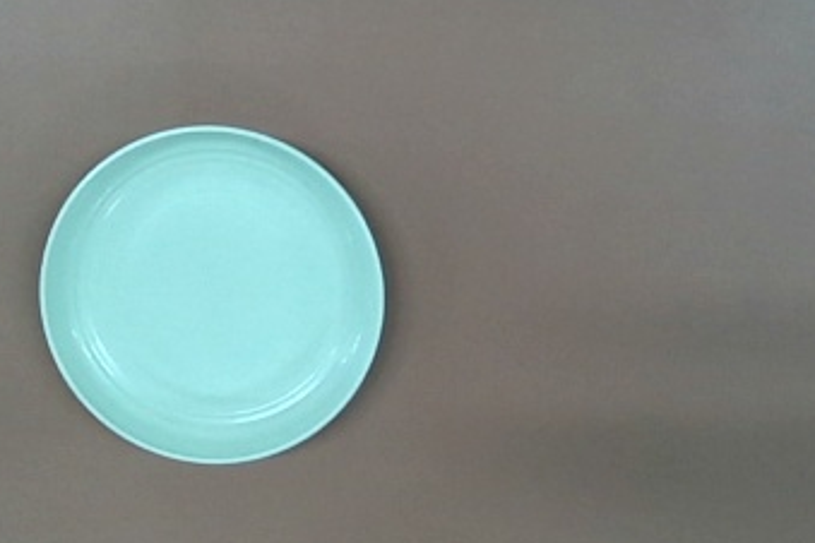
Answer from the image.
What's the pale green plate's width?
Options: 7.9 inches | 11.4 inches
7.9 inches

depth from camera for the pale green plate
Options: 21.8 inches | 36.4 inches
21.8 inches

